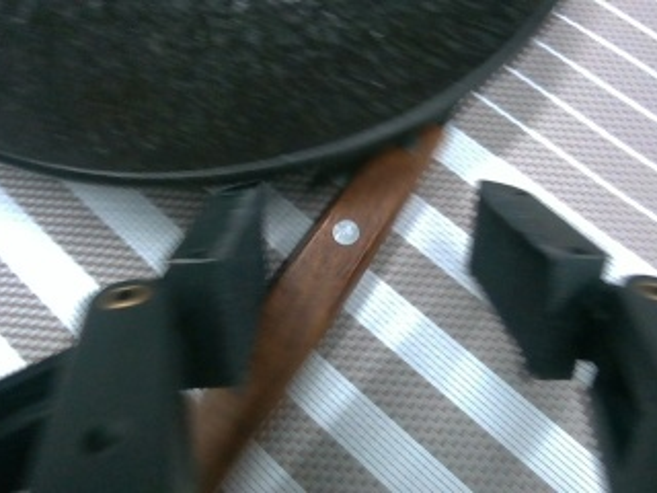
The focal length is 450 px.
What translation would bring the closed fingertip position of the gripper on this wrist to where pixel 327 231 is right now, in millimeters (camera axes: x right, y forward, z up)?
(-9, -6, -1)

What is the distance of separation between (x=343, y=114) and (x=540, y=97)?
0.199ft

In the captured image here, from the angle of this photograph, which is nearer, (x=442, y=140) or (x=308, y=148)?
(x=308, y=148)

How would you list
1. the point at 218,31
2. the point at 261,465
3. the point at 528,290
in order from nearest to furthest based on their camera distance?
the point at 528,290, the point at 261,465, the point at 218,31

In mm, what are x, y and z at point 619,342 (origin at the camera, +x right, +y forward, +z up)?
(42, 63, -14)

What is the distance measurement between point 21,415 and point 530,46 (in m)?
0.143

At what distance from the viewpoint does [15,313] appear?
10.7 cm

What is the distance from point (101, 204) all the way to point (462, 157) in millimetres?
93

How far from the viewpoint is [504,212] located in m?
0.081

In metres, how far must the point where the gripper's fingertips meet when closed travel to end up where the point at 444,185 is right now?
0.024

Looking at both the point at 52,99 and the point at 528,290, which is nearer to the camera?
the point at 528,290

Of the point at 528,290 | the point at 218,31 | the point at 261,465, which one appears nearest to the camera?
the point at 528,290

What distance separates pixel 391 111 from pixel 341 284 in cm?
3.9

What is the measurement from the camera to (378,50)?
107 millimetres

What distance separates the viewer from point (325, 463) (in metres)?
0.095

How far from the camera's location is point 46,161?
9.3 centimetres

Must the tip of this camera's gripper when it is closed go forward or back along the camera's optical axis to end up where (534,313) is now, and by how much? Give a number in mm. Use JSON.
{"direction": "back", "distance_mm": 34}

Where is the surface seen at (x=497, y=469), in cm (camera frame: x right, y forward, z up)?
(3.6, 9.4, -4.8)

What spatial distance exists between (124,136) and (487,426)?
0.333 feet

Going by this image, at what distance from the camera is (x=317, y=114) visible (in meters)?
0.098

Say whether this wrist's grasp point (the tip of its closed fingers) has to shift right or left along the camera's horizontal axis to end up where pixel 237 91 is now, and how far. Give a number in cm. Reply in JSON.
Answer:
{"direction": "left", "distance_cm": 3.0}

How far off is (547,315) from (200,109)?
0.275 ft

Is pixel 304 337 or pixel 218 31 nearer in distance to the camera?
pixel 304 337

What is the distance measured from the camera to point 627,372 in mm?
60

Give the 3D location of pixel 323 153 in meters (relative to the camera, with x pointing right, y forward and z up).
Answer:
(-0.001, 0.091, 0.019)

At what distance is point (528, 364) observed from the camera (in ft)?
0.257

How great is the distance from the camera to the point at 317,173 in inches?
4.47
